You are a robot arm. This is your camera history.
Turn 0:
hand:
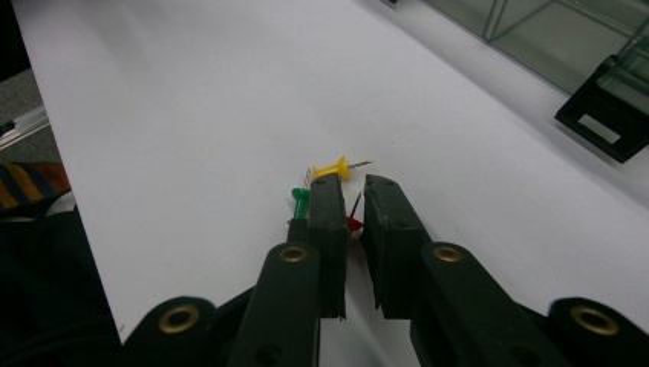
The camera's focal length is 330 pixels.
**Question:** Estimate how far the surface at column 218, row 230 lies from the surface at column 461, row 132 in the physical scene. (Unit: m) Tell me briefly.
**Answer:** Straight line: 0.102m.

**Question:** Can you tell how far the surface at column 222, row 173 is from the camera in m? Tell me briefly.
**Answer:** Roughly 0.137m.

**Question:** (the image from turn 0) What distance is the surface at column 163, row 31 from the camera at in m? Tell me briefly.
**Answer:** Roughly 0.185m from the viewpoint.

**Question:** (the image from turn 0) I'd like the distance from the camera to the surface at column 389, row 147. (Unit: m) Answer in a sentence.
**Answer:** That's 0.133m.

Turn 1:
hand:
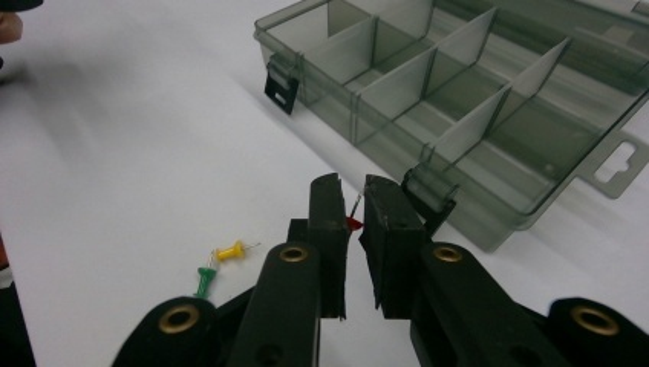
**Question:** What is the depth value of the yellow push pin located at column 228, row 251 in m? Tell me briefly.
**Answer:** Roughly 0.164m.

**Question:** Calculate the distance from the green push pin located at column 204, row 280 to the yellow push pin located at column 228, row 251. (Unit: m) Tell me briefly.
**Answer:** Estimated: 0.017m.

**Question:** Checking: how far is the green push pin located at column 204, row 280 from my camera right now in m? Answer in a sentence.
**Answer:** The green push pin located at column 204, row 280 sits about 0.159m away.

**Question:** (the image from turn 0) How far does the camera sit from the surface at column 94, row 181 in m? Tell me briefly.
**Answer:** Close to 0.143m.

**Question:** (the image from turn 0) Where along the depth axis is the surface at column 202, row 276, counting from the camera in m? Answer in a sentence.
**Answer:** Its depth is about 0.118m.

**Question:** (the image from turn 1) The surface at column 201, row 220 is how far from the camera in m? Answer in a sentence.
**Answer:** It's 0.182m away.

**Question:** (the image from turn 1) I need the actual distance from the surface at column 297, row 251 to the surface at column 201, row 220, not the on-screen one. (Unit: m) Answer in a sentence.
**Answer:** They're about 0.129m apart.

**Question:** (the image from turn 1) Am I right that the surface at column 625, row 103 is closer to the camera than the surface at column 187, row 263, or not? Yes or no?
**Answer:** no

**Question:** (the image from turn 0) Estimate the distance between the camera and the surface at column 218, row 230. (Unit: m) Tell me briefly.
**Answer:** Somewhere near 0.126m.

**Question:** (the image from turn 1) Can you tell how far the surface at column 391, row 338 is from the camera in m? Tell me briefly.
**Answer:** About 0.144m.

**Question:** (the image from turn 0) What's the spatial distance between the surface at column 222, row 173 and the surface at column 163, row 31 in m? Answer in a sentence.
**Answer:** My estimate is 0.106m.

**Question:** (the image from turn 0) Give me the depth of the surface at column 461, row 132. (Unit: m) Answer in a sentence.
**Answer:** That's 0.132m.

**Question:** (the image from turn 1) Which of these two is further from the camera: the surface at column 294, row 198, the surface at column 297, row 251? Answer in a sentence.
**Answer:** I think the surface at column 294, row 198.

